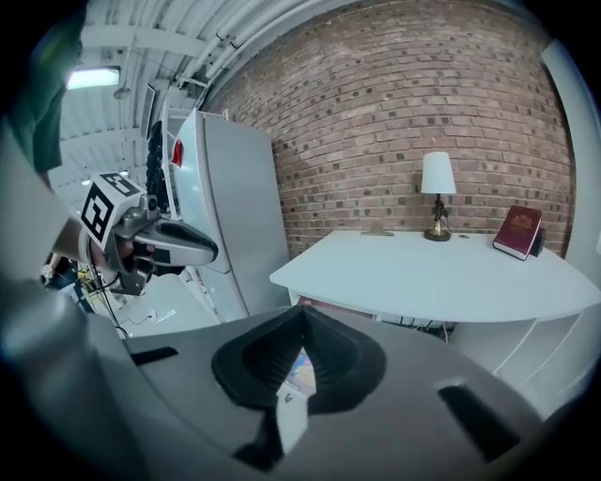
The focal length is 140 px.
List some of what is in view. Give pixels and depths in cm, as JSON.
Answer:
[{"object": "brick wall", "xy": [376, 122], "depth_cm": 59.4}]

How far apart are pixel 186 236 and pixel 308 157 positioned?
88.5 centimetres

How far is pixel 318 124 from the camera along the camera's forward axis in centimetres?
75.6

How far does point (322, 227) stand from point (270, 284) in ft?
1.761

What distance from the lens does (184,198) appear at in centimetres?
69.1

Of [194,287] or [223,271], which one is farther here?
[194,287]

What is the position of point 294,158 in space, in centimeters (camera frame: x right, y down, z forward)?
(-6.6, -54.8, 92.3)

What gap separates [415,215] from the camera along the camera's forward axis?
2.103 feet

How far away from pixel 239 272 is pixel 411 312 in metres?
0.772

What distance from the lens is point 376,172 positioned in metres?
0.689

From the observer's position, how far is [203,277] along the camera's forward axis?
35.44 inches

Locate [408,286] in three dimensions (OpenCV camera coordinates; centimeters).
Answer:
(27.1, 12.8, 30.6)

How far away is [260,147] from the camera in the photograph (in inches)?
32.40

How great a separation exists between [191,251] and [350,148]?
0.870 meters

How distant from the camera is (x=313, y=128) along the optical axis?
0.783 meters

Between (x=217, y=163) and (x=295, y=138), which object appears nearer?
(x=217, y=163)

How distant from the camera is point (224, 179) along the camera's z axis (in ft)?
2.105

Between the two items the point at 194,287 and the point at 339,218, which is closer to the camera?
the point at 339,218
